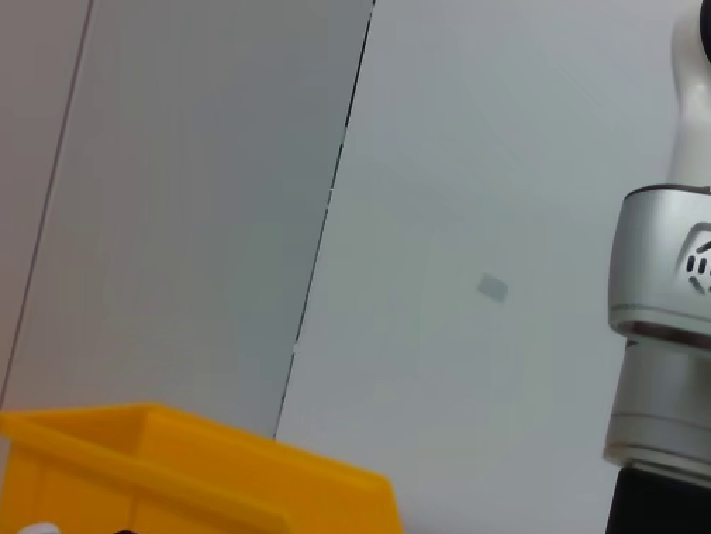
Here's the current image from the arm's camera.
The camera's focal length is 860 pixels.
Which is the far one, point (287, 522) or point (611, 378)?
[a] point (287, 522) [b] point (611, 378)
b
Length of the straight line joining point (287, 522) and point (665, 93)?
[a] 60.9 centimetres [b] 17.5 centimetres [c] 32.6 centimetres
a
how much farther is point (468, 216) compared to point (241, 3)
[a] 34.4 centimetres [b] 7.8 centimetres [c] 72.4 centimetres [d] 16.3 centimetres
d
